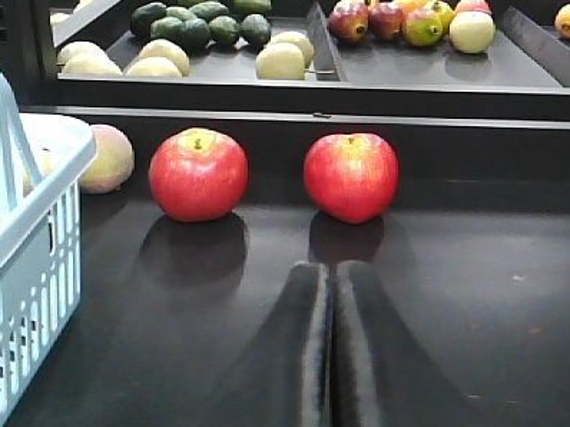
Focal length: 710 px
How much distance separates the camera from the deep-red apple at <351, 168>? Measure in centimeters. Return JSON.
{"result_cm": 69.8}

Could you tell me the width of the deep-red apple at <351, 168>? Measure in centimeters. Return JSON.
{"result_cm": 9.5}

